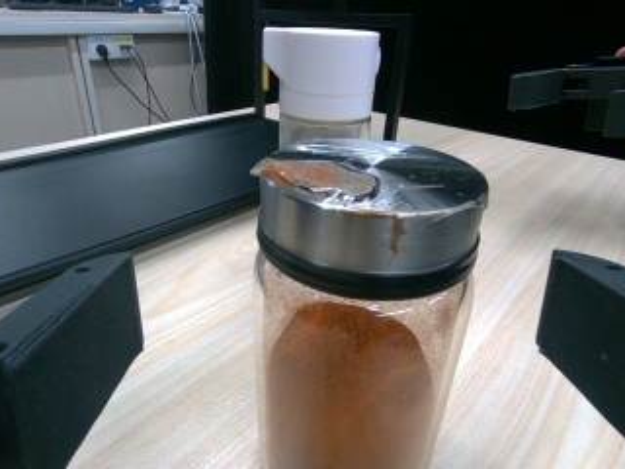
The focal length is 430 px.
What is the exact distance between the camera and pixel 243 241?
295 mm

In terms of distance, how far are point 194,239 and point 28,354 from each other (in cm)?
24.1

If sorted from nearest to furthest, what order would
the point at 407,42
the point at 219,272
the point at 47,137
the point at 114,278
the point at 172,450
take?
the point at 114,278
the point at 172,450
the point at 219,272
the point at 407,42
the point at 47,137

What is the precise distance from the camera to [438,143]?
1.729ft

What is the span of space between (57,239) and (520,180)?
1.351ft

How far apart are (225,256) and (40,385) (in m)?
0.216

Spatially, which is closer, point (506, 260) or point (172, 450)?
point (172, 450)

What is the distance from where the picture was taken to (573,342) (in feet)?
0.288

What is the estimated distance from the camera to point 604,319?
8.0 cm

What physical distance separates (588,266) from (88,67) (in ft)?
5.614

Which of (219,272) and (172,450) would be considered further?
(219,272)

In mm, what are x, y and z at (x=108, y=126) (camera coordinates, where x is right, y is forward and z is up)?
(-772, 1584, 410)

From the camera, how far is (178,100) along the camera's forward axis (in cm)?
176.6

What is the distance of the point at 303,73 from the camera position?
0.768 ft

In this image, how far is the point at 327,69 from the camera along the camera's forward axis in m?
0.232

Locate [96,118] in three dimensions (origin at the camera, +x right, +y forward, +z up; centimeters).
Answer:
(-79.1, 153.5, 42.6)

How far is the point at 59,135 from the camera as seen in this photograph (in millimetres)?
1472
